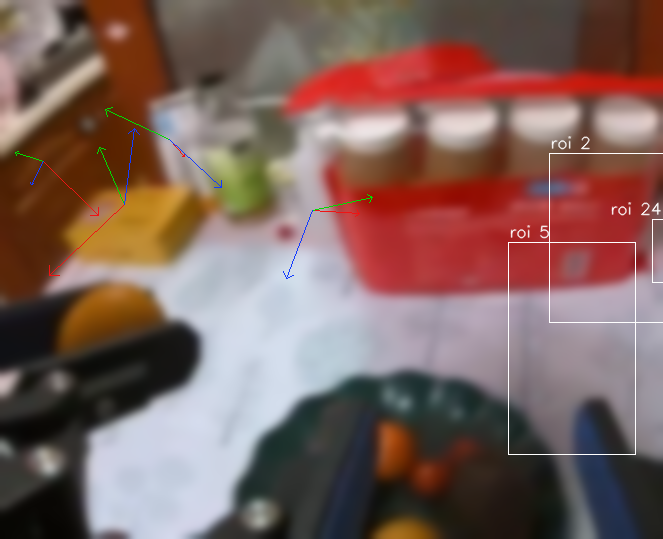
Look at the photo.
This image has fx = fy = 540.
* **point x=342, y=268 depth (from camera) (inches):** 22.7
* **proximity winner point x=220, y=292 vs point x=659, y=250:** point x=659, y=250
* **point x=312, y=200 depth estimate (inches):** 23.2
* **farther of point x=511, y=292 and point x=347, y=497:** point x=511, y=292
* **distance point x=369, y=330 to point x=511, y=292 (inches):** 5.6
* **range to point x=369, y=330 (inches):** 19.9
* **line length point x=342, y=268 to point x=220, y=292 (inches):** 5.6
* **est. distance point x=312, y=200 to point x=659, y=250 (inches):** 15.1
